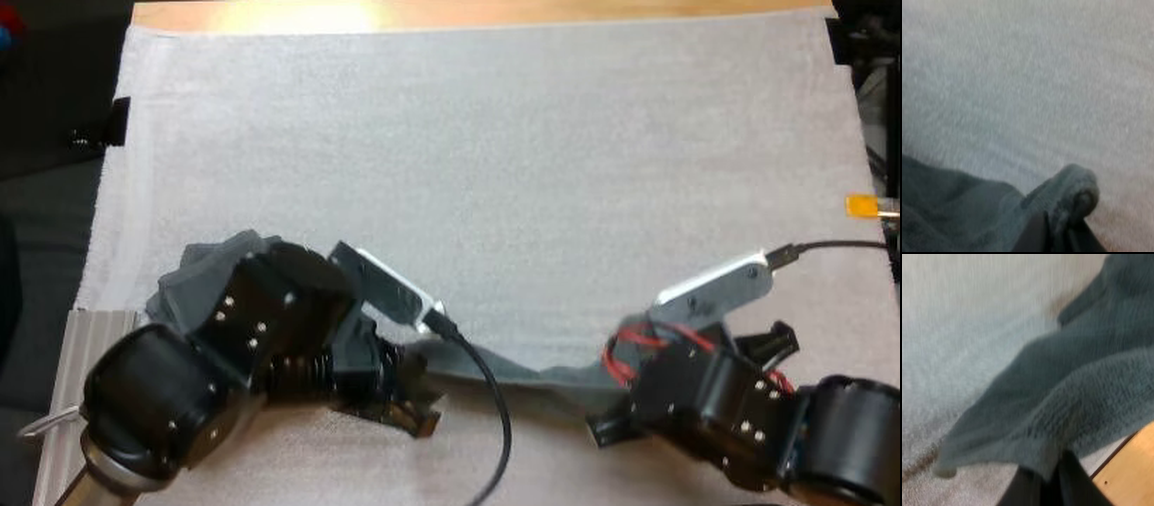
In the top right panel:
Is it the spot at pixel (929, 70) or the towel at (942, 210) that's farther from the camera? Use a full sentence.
Seen from the camera, of the spot at pixel (929, 70) and the towel at (942, 210) the further one is the spot at pixel (929, 70).

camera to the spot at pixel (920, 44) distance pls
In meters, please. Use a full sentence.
From the lens, the spot at pixel (920, 44) is about 0.466 meters away.

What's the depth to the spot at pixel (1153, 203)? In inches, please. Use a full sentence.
The spot at pixel (1153, 203) appears at a camera distance of 14.8 inches.

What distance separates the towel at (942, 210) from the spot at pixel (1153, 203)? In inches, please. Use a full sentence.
Going straight from the towel at (942, 210) to the spot at pixel (1153, 203) covers 9.6 inches.

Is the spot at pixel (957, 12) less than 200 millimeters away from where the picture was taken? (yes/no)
No.

